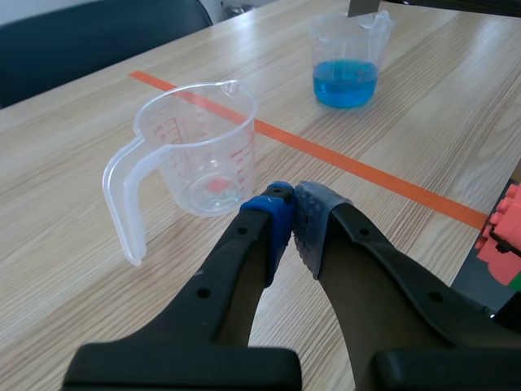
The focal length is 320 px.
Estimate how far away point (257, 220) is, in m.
0.10
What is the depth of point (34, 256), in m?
0.27
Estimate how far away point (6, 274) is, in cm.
25.4
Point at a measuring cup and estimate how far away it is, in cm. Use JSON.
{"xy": [194, 130], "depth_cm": 29.7}
